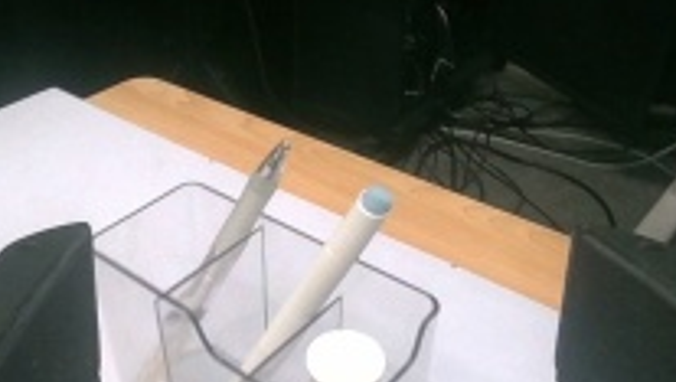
(1) How far from the camera would you say the surface at (x=148, y=4) is, in feet? Digits only.
Solution: 4.8
(2) What distance is the surface at (x=44, y=213) from the camera at, in feet? Digits only.
Solution: 1.5
(3) What's the camera's distance to the surface at (x=246, y=60), in feet? Digits only.
Solution: 5.3
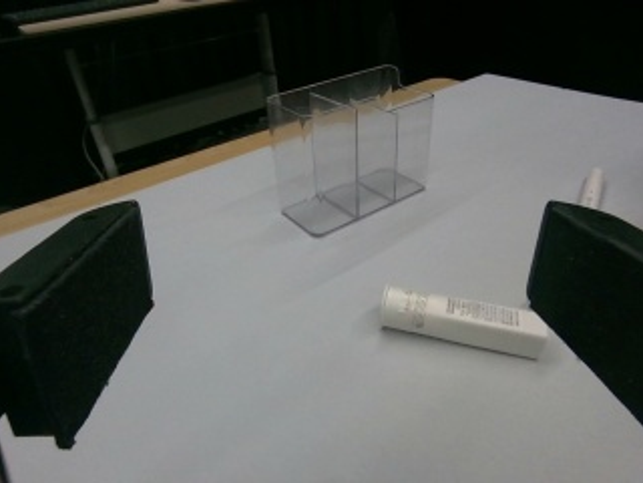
(4) How far from the camera would you say the surface at (x=533, y=157) is, in feet? Digits only.
Solution: 1.5
(5) What distance is the surface at (x=157, y=149) from the camera at, in feet? Digits only.
Solution: 6.5
(6) What's the camera's distance to the surface at (x=45, y=365), in feet? Digits only.
Solution: 0.2
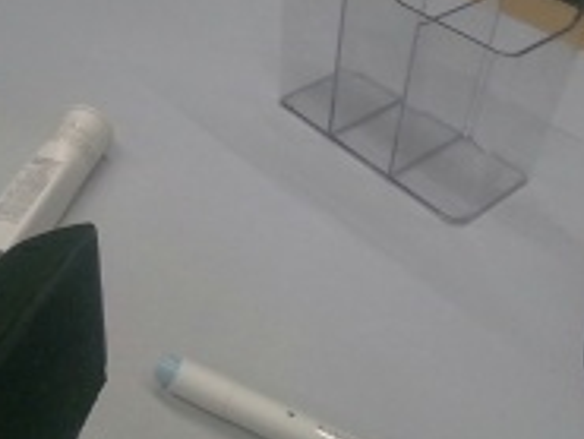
(7) How far from the camera would you say the surface at (x=367, y=314) is, in feet? Digits only.
Solution: 0.9
(8) What distance is the surface at (x=102, y=108) from the camera at, in feet? Digits only.
Solution: 1.2
(9) What's the camera's distance to the surface at (x=146, y=118), in feet? Digits only.
Solution: 1.2
